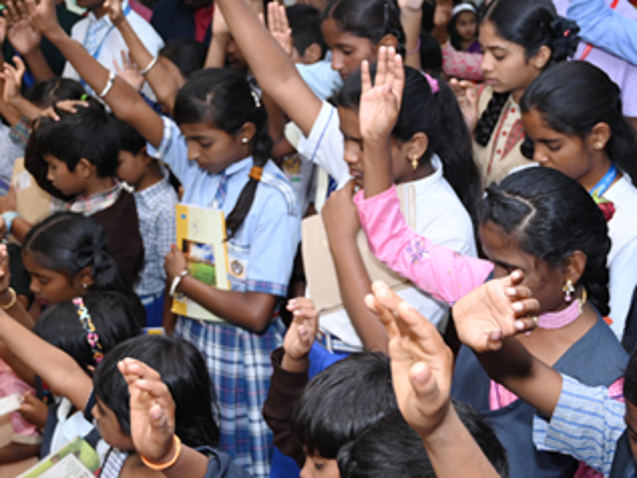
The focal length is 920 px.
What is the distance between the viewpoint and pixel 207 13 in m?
3.79

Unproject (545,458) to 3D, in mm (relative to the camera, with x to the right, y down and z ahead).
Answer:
(335, 323, 1357)

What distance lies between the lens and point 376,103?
5.47ft

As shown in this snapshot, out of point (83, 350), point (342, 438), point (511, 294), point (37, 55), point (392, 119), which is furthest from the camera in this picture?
point (37, 55)

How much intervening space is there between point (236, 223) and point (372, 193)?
0.59 meters

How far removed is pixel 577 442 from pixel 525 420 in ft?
0.37

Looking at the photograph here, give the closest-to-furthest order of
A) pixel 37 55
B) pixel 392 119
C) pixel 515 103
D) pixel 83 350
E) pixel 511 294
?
1. pixel 511 294
2. pixel 392 119
3. pixel 83 350
4. pixel 515 103
5. pixel 37 55

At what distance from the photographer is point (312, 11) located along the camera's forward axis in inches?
145

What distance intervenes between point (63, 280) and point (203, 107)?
526 mm

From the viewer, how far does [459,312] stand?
1125 millimetres

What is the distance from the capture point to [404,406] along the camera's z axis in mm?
953

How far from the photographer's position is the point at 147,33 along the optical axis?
3.36m

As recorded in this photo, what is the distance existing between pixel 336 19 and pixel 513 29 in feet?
1.54

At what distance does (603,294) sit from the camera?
160cm

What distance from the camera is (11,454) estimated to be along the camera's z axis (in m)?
2.24

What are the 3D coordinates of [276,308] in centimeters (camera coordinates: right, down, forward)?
(-10, 17, 226)

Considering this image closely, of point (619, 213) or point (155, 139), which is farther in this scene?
point (155, 139)

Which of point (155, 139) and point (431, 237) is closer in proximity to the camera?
point (431, 237)

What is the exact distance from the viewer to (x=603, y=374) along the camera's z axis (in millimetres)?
1401

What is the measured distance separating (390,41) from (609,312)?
0.87 meters

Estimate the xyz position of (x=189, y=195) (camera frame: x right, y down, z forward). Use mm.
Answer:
(-336, -115, 2426)

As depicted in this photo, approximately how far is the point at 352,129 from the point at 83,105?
94 cm
